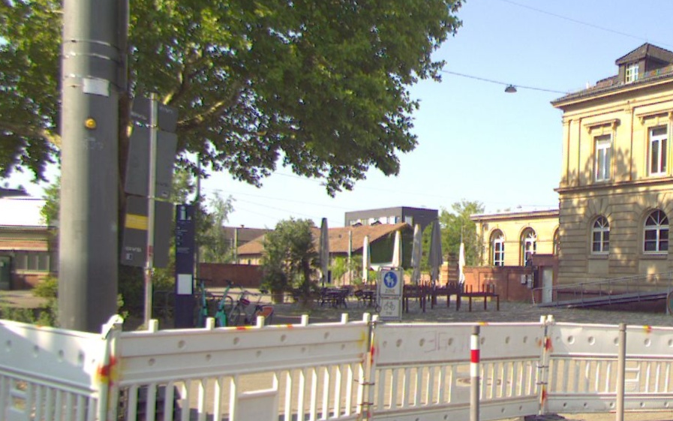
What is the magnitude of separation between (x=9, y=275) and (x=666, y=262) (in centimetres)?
3444

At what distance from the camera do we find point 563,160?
37500 mm

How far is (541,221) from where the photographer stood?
46233mm

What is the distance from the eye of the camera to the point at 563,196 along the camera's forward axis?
1472 inches

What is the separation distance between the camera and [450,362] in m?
6.62

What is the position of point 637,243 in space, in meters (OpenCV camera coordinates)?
(13.95, 1.35, 32.88)

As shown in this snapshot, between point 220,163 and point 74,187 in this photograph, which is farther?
point 220,163

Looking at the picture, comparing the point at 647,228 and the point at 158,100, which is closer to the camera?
the point at 158,100

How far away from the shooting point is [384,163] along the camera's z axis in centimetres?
2041

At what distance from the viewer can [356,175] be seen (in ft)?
113

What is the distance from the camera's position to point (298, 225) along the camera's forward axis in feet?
203

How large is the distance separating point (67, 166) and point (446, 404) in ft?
12.4

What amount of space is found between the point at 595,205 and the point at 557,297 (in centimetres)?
527

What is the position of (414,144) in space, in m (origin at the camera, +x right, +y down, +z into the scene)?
(2.30, -1.82, 21.68)

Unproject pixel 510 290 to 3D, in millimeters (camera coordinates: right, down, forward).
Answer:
(9865, 4267, 41157)

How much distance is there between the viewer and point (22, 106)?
3069 centimetres

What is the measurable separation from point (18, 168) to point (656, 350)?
103 feet

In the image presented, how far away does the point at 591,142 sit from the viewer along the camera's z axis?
36.1m

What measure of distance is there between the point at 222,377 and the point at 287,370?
51 centimetres

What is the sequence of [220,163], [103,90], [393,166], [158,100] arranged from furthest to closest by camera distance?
[220,163] > [393,166] > [158,100] > [103,90]

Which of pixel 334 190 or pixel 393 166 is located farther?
pixel 334 190

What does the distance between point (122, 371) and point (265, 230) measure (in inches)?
2319

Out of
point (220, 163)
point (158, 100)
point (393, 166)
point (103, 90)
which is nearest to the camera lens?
point (103, 90)
